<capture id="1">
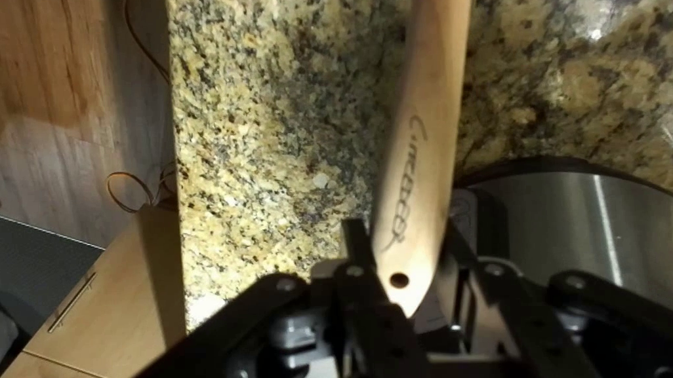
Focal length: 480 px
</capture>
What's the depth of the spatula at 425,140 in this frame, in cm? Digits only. 15.2
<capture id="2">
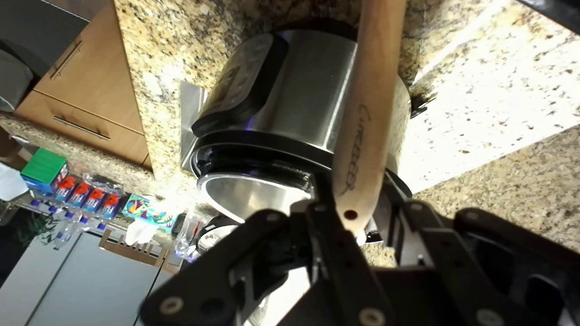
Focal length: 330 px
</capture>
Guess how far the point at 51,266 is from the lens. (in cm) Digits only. 453.5
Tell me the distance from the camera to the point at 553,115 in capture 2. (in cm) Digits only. 40.7
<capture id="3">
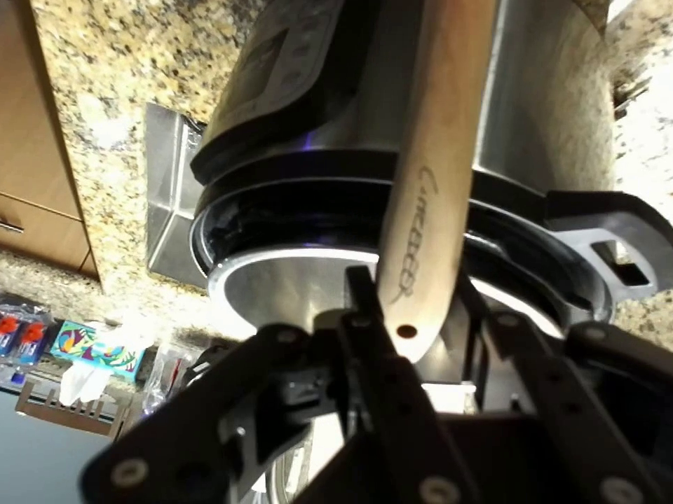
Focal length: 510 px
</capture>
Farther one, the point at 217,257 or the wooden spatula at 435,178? point at 217,257
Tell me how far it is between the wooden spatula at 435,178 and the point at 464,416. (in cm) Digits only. 7.1
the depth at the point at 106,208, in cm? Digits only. 72.0
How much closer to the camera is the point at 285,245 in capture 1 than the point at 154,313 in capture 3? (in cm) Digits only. 67.5
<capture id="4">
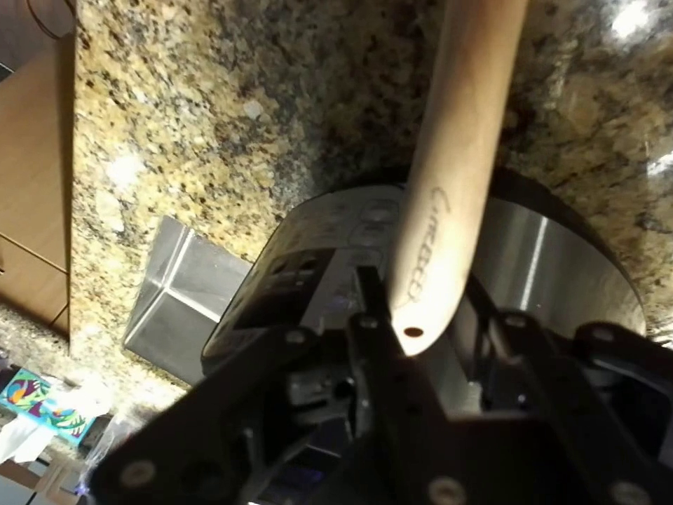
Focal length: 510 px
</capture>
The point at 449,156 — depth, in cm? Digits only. 14.5
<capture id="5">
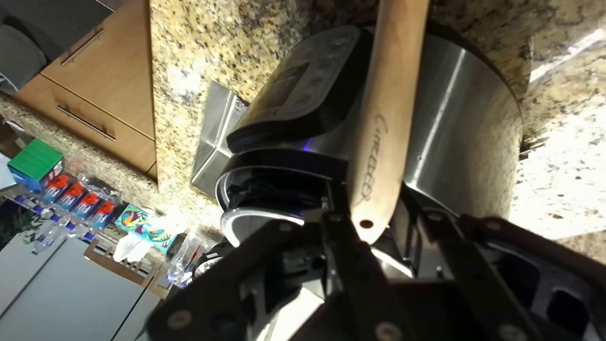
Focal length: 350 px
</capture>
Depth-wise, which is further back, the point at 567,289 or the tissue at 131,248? tissue at 131,248
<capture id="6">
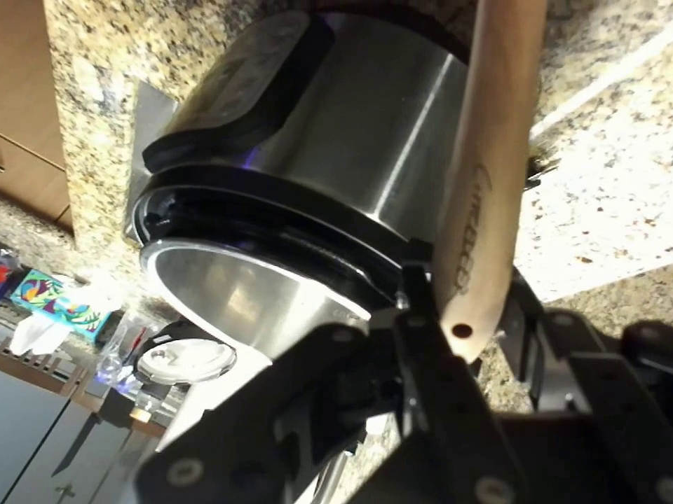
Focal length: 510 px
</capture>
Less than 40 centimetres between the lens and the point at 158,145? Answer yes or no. Yes.
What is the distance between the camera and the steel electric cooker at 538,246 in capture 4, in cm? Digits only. 25.3
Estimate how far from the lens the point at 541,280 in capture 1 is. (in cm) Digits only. 23.5
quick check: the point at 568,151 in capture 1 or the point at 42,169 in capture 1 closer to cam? point at 568,151 in capture 1
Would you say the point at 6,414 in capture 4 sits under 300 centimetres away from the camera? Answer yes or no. Yes.
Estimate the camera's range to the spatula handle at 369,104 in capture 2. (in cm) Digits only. 14.7
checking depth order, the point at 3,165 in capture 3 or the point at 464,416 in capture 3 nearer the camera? point at 464,416 in capture 3
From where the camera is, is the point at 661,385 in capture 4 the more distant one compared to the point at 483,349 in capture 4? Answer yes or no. No.
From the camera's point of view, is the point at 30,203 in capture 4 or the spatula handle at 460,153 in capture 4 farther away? point at 30,203 in capture 4
